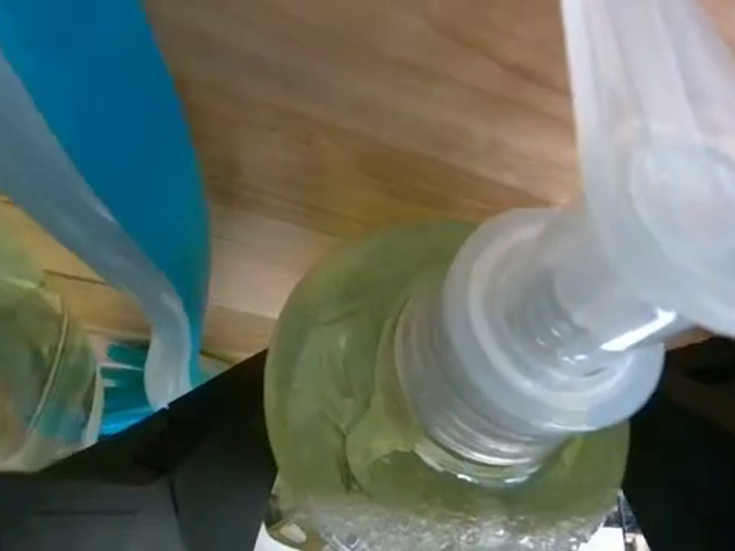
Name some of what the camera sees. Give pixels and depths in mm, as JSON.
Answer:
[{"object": "blue brush", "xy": [130, 169], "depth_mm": 76}, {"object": "soap bottle", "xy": [435, 400], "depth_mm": 66}]

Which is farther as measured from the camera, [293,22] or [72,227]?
[72,227]

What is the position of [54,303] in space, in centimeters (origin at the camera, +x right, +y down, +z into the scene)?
(-8.1, 0.7, 13.4)

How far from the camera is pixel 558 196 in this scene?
88mm

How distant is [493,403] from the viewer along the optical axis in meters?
0.062

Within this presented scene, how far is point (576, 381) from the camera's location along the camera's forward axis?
64mm

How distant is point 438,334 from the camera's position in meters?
0.065

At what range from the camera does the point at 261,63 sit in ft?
0.222

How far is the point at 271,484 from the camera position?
0.298 feet

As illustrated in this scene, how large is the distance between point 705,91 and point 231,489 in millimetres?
84

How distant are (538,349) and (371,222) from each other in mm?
49

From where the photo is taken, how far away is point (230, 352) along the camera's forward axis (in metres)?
0.182

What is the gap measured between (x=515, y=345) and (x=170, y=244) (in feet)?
0.201

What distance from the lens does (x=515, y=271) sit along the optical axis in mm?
62

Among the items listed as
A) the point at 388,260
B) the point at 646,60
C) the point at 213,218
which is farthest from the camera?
the point at 213,218

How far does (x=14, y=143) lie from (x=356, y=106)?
0.047 m

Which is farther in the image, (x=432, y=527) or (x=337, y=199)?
(x=337, y=199)

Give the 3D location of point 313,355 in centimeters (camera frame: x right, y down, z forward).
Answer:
(-0.8, 1.2, 7.6)
